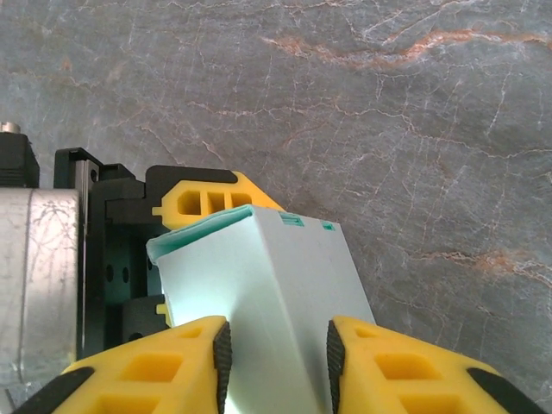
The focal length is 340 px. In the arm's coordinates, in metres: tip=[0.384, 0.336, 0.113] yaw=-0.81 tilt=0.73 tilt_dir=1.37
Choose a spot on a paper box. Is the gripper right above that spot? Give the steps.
Paper box: at (267, 285)
Spot straight below the gripper: (293, 324)
Offset right in the picture ~ -0.005 m
Offset up in the picture ~ 0.013 m
Picture right, in the arm's axes = (cos(yaw), sin(yaw)) = (cos(-0.81), sin(-0.81)) = (0.689, -0.724)
Picture up, in the arm's axes = (-sin(yaw), cos(yaw)) = (0.724, 0.689)
Move = offset right * picture right + offset up * picture up = -0.005 * (0.689, -0.724) + 0.013 * (0.724, 0.689) = (0.006, 0.013) m
New position = tip + move = (0.384, 0.336) + (0.006, 0.013) = (0.390, 0.349) m
Distance to move = sqrt(0.006**2 + 0.013**2) = 0.014 m
Lined up (within 0.02 m)? 0.014 < 0.02, so yes
